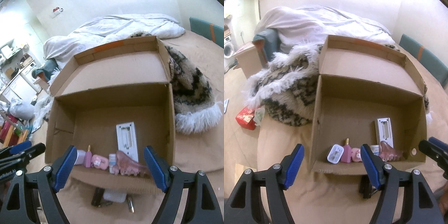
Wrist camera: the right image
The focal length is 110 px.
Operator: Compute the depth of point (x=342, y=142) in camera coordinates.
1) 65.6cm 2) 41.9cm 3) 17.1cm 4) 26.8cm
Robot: 4) 26.8cm
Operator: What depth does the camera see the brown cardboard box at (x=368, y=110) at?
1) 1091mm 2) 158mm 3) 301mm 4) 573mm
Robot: 3) 301mm
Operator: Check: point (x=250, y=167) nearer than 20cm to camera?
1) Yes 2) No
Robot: 2) No
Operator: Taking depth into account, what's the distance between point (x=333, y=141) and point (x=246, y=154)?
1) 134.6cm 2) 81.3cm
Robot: 2) 81.3cm
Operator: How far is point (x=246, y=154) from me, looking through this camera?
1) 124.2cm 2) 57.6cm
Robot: 2) 57.6cm
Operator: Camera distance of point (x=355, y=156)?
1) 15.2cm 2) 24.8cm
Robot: 2) 24.8cm
